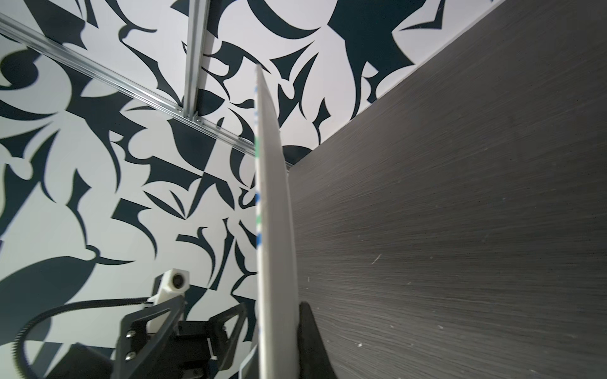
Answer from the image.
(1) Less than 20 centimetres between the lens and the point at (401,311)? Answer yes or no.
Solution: No.
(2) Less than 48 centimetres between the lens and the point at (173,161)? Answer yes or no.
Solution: No.
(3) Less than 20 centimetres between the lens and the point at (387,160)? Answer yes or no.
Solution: No.
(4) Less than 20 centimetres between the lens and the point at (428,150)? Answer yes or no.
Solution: No.
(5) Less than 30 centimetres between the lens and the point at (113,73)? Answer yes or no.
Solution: No.
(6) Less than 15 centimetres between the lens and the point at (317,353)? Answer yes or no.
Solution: Yes.
